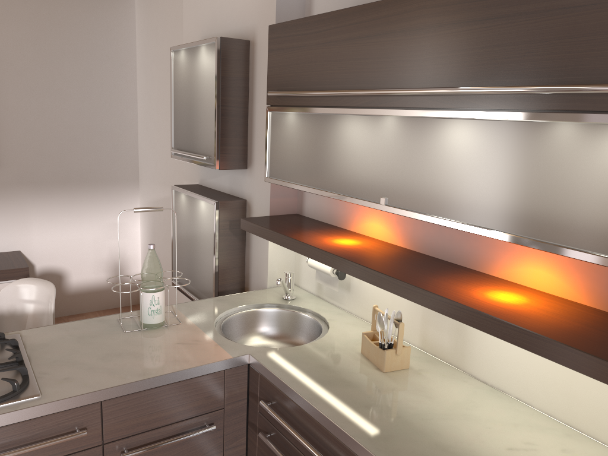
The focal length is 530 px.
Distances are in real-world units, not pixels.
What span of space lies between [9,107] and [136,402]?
3133 mm

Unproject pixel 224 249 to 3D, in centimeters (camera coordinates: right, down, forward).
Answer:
(-39, 11, 259)

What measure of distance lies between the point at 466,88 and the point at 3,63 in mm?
3707

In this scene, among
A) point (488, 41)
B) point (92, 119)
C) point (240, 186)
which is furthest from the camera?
point (92, 119)

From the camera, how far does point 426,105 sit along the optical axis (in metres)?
1.39

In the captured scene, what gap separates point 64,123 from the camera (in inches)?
161

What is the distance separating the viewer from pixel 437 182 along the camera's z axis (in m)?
1.38

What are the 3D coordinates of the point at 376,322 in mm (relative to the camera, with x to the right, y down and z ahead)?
(239, 312, 1746)

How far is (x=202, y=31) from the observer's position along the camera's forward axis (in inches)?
113

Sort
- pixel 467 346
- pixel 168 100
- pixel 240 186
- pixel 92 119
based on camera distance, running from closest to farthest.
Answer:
pixel 467 346, pixel 240 186, pixel 168 100, pixel 92 119

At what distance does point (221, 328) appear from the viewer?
2057 millimetres

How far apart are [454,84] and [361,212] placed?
0.88 metres

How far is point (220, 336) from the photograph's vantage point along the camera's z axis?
195 cm

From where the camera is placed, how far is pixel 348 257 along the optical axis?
1.77 m

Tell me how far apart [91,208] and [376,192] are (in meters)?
3.38

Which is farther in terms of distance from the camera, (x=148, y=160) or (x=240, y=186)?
(x=148, y=160)

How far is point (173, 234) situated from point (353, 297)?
1.30 metres

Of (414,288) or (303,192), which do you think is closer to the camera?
(414,288)

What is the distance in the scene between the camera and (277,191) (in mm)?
2430

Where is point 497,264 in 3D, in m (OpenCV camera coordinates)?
(0.59, 0.11, 1.61)

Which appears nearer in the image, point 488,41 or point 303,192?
point 488,41

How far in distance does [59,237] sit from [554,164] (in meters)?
4.00

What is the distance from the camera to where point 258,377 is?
177cm
